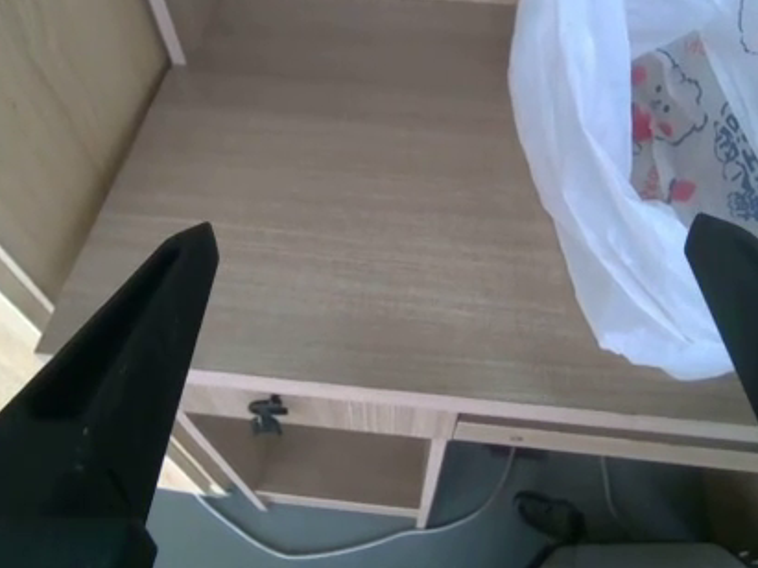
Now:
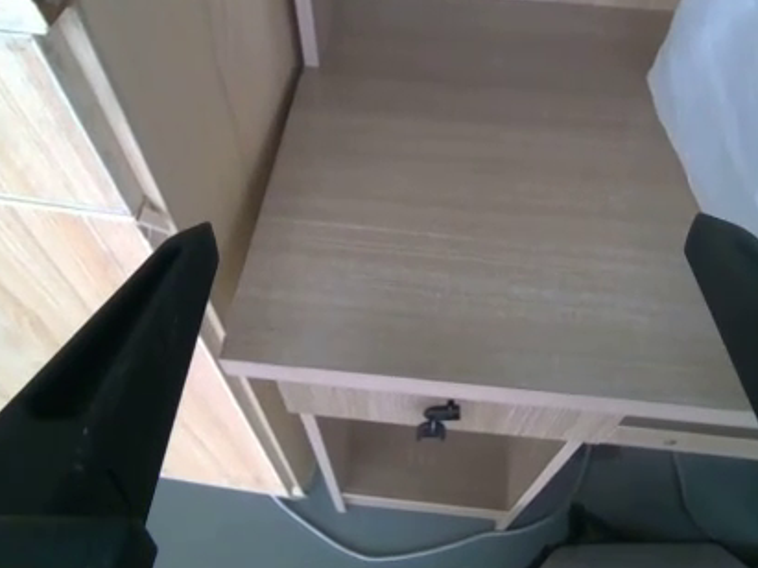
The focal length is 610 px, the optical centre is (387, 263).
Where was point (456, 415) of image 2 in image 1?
[283, 410]
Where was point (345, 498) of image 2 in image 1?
[262, 497]
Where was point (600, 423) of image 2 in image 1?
[438, 419]
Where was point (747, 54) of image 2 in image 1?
[555, 48]
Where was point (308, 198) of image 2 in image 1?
[153, 194]
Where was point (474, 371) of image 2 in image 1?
[285, 364]
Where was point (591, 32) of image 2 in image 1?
[467, 29]
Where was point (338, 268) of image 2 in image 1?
hidden
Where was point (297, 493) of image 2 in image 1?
[218, 491]
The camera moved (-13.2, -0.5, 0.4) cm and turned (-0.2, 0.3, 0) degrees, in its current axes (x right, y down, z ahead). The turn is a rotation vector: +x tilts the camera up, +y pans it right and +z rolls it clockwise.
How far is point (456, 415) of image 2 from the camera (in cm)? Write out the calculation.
Same point in image 1: (283, 410)
Lens distortion: small
Without the rotation = (283, 410) rotated by (0.2, -0.3, 0) degrees = (280, 408)
Parallax in x = 280 − 456 = -176 px
Pixels from centre = 280 − 387 = -107 px
Depth = (focal length × move right − pixels from centre × move ahead) ÷ parallax = (610 × (-13.2) − (-107) × 0.4) ÷ (-176) = (-8052 − (-42.8)) ÷ (-176) = -8009.2 ÷ (-176) = 45.5 cm
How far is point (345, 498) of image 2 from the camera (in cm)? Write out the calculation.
Same point in image 1: (262, 497)
Lens distortion: small
Without the rotation = (262, 497) rotated by (0.2, -0.3, 0) degrees = (259, 495)
Parallax in x = 259 − 345 = -86 px
Pixels from centre = 259 − 387 = -128 px
Depth = (focal length × move right − pixels from centre × move ahead) ÷ parallax = (610 × (-13.2) − (-128) × 0.4) ÷ (-86) = (-8052 − (-51.2)) ÷ (-86) = -8000.8 ÷ (-86) = 93.0 cm
